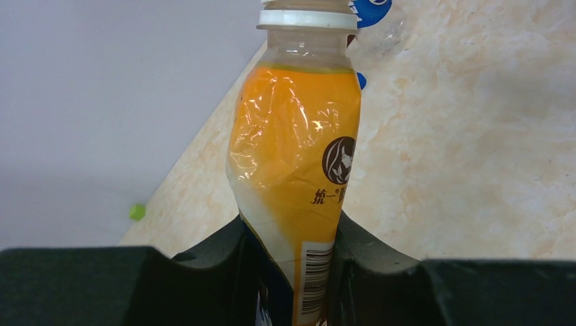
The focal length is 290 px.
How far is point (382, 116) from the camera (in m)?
0.373
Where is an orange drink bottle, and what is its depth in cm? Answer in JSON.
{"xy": [299, 155], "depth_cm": 7.9}
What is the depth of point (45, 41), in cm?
49.3
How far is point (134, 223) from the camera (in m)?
0.685
